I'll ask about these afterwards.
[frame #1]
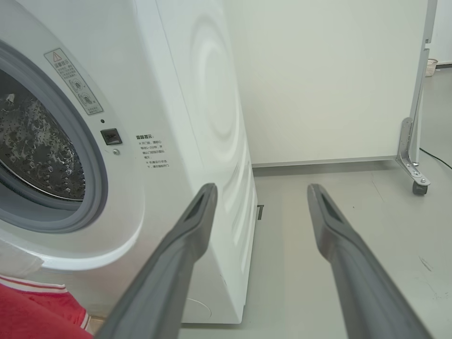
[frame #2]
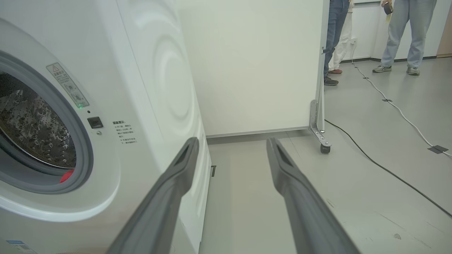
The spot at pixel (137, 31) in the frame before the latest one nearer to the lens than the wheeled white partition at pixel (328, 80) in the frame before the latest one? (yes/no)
yes
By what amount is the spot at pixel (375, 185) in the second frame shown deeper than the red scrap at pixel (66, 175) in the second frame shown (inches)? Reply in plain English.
It's 10.2 in farther away.
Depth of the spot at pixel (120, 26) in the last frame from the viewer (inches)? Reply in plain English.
That's 10.4 in.
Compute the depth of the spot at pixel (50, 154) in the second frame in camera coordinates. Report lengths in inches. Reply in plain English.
Around 20.3 in.
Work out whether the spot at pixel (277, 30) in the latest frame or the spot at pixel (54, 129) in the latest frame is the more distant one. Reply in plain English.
Probably the spot at pixel (277, 30) in the latest frame.
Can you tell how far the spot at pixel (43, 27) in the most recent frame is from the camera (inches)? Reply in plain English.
Roughly 9.3 in from the viewpoint.
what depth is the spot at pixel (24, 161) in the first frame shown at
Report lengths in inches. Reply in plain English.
Around 21.1 in.
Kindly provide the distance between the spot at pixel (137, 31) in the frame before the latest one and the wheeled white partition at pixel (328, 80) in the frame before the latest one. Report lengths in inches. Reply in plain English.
My estimate is 28.0 in.
